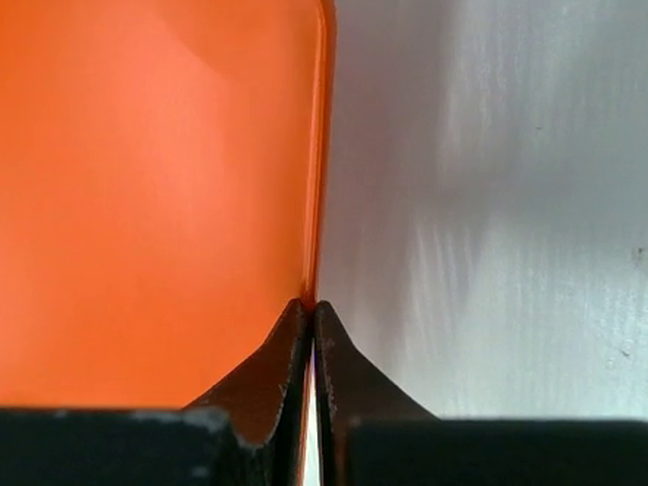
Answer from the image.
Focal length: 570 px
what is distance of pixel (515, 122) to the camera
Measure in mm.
141 mm
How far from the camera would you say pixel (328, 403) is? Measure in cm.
8.3 cm
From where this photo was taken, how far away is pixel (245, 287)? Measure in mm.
159 mm
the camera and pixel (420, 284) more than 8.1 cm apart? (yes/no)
Yes
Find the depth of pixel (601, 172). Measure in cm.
13.4 cm
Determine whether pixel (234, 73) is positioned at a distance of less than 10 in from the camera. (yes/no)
Yes
